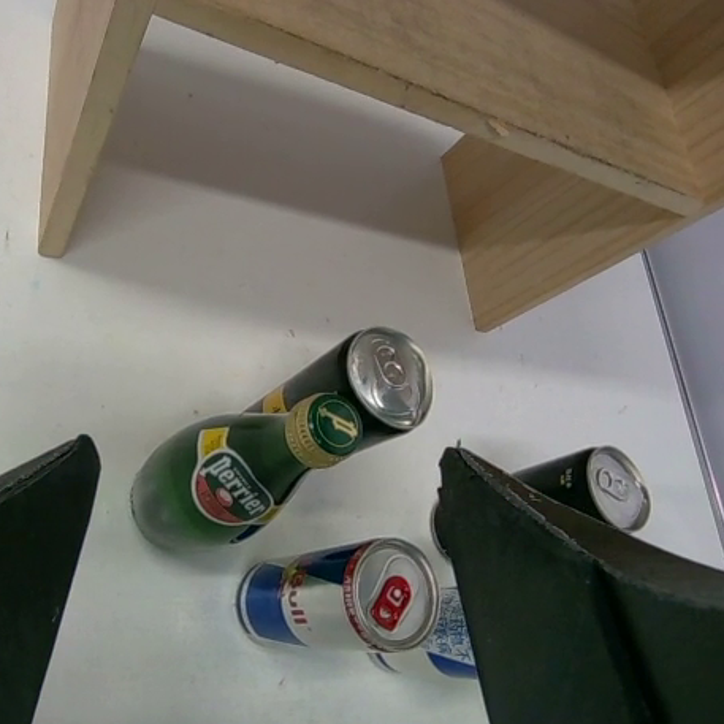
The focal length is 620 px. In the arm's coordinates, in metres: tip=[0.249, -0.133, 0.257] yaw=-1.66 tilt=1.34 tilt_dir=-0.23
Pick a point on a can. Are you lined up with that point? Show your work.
Can: at (365, 594)
Spot straight below the gripper: (57, 568)
Gap right in the picture ≈ 0.114 m
Gap up in the picture ≈ -0.017 m
Picture right, in the arm's axes = (cos(yaw), sin(yaw)) = (cos(-1.66), sin(-1.66)) = (-0.089, -0.996)
Picture up, in the arm's axes = (-sin(yaw), cos(yaw)) = (0.996, -0.089)
Move = gap right · picture right + gap up · picture up = 0.114 · (-0.089, -0.996) + (-0.017) · (0.996, -0.089) = (-0.027, -0.112) m
Target = tip + move = (0.249, -0.133) + (-0.027, -0.112) = (0.222, -0.245) m
Length of the move = √((-0.027)² + (-0.112)²) = 0.115 m
Lined up (within 0.02 m)? 0.115 ≥ 0.02, so no
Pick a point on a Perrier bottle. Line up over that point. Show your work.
Perrier bottle: at (217, 482)
Spot straight below the gripper: (57, 568)
Gap right in the picture ≈ 0.043 m
Gap up in the picture ≈ 0.029 m
Picture right, in the arm's axes = (cos(yaw), sin(yaw)) = (cos(-1.66), sin(-1.66)) = (-0.089, -0.996)
Picture up, in the arm's axes = (-sin(yaw), cos(yaw)) = (0.996, -0.089)
Move = gap right · picture right + gap up · picture up = 0.043 · (-0.089, -0.996) + 0.029 · (0.996, -0.089) = (0.025, -0.045) m
Target = tip + move = (0.249, -0.133) + (0.025, -0.045) = (0.274, -0.178) m
Length of the move = √(0.025² + (-0.045)²) = 0.051 m
Lined up to begin with (within 0.02 m)? 0.051 ≥ 0.02, so no
